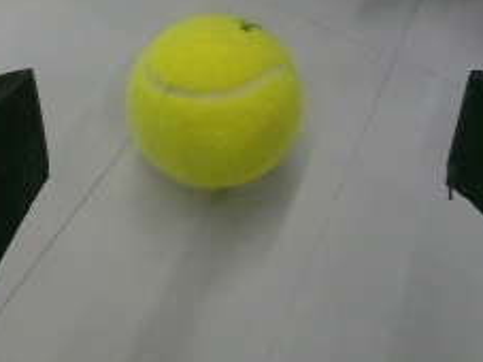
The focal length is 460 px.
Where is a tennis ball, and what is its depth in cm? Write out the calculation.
Position in the image: (213, 88)
Opposite edges: (126, 101), (301, 101)
Apparent size = 301 - 126 = 175 px
True size ~ 6.3 cm
Distance from the camera = focal length * true size / apparent size = 460 * 6.3 / 175 = 16.6 cm
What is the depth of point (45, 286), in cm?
17.0
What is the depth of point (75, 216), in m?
0.186
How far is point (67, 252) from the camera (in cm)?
17.8
